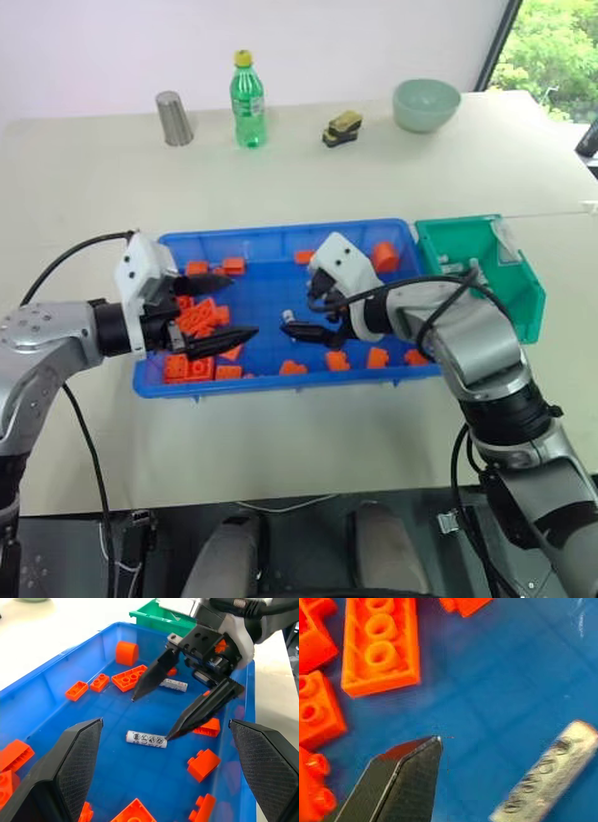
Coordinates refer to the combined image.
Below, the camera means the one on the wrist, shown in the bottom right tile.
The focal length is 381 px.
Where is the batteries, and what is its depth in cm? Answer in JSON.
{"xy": [547, 779], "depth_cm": 13.8}
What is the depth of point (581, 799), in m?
0.143
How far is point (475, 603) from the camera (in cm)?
18.5
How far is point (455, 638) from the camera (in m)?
0.185
